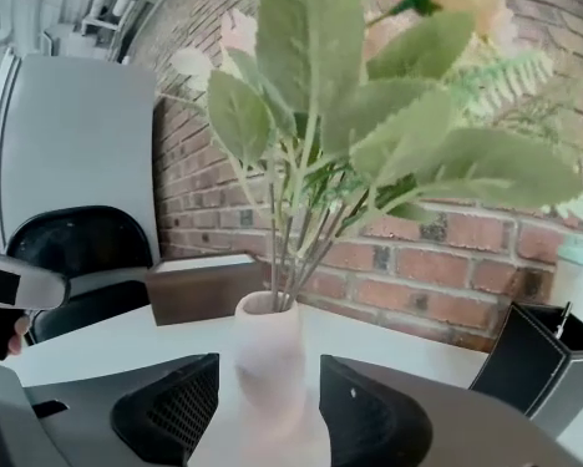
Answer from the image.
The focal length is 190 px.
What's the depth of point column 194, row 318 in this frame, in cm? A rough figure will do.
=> 27
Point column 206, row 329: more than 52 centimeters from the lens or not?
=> no
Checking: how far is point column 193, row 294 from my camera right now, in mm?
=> 271
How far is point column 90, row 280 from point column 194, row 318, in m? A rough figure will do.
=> 0.41
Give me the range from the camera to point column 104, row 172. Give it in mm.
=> 410
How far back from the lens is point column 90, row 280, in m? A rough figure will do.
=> 0.35
